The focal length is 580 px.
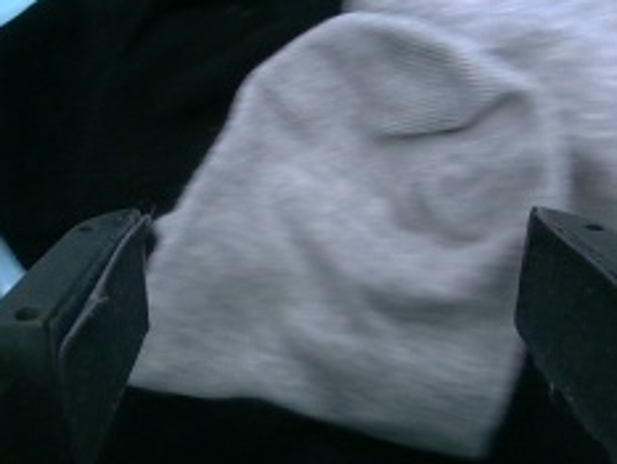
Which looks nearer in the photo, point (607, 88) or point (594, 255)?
point (594, 255)

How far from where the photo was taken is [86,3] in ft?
0.484

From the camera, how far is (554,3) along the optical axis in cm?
12.2

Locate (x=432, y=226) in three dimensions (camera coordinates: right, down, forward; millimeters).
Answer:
(26, -1, 124)

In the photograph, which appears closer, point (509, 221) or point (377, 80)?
point (509, 221)

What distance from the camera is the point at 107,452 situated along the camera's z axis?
0.132 metres

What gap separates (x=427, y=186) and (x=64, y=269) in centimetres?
7.7

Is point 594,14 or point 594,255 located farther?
point 594,14

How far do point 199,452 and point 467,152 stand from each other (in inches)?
3.59

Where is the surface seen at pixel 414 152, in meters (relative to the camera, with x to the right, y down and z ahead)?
(0.023, -0.017, 0.126)

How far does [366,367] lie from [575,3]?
0.092m

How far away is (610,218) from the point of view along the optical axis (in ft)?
0.411

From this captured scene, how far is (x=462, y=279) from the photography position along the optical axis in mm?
101

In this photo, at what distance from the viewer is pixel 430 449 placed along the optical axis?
133mm

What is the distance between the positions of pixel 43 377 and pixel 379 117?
0.285 feet

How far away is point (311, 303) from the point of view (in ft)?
0.418

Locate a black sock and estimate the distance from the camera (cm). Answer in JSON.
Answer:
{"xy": [139, 62], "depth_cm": 14.1}

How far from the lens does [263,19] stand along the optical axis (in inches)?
5.72
